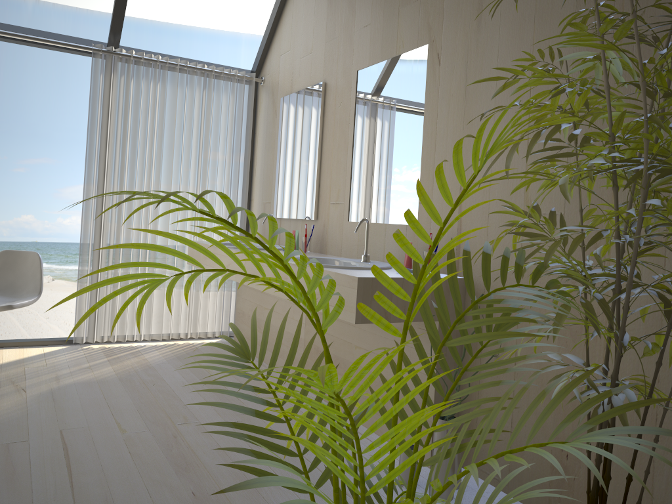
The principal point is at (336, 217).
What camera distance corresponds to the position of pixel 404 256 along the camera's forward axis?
2.82 m

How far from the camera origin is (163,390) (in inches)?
125

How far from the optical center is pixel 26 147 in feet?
42.5

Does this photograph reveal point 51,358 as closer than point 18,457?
No

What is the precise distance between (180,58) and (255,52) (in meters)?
10.5

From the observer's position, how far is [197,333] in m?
4.38

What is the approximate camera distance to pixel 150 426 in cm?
262

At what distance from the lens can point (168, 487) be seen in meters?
2.06

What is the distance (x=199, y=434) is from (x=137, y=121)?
2.42m

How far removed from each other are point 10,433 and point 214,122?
2.63 meters

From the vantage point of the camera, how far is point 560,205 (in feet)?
6.66

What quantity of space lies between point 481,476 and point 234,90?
3.27 m

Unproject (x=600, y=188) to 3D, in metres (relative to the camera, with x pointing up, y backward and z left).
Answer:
(0.09, -1.89, -0.86)

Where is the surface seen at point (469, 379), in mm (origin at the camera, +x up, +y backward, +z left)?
(-269, -960, -221)

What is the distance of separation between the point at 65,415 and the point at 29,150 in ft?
39.2

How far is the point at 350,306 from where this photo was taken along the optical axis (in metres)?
2.20

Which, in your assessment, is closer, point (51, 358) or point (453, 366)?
point (453, 366)

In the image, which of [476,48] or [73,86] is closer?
[476,48]

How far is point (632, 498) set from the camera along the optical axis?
1.74 metres

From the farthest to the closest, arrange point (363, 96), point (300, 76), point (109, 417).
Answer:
1. point (300, 76)
2. point (363, 96)
3. point (109, 417)

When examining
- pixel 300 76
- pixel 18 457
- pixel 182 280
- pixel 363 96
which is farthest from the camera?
pixel 182 280

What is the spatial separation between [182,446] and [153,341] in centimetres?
205

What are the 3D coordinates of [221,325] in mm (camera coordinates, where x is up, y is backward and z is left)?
(-831, -4468, 881)
